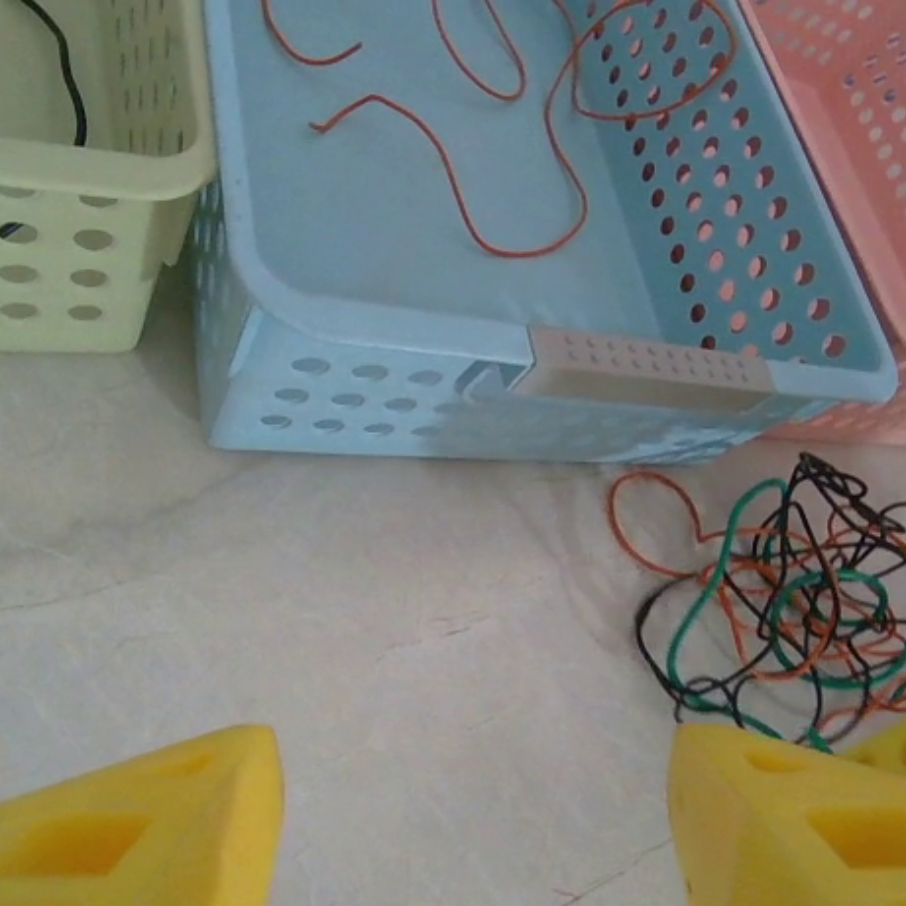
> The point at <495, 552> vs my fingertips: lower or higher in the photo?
The point at <495, 552> is higher in the photo.
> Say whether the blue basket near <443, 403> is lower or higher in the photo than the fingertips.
The blue basket near <443, 403> is higher in the photo.
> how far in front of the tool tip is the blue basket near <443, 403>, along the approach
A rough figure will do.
12 cm along the approach axis.
